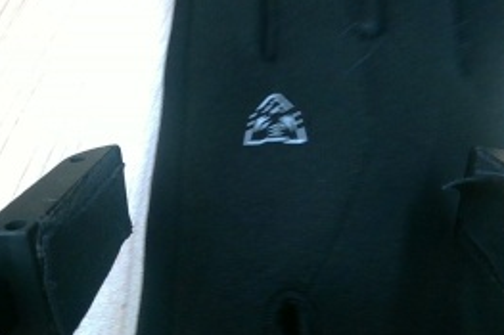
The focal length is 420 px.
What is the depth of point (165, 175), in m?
0.12
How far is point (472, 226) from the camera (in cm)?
9.6
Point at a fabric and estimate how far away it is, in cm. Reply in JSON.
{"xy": [319, 303], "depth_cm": 9.7}
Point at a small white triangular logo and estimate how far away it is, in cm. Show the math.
Pixel: (274, 121)
Endpoints: (250, 120), (302, 118)
Apparent size = √((302 - 250)² + (120 - 118)²) = 52 px
True size ≈ 1.4 cm
Depth = focal length × true size / apparent size = 420 × 1.4 / 52 = 11.3 cm
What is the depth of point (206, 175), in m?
0.11
